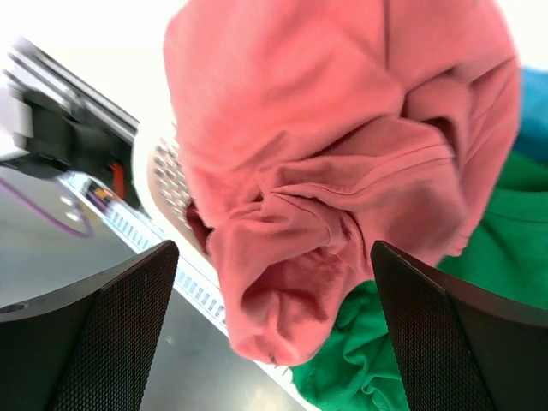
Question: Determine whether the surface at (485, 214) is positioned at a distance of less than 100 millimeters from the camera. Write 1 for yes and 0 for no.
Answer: 0

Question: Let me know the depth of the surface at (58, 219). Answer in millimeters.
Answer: 515 millimeters

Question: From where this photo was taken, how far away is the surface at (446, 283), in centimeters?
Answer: 9.4 centimeters

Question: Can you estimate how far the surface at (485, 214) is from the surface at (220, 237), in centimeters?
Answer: 15.8 centimeters

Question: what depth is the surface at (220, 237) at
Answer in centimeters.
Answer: 16.5 centimeters

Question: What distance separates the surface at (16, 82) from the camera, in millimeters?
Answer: 582 millimeters

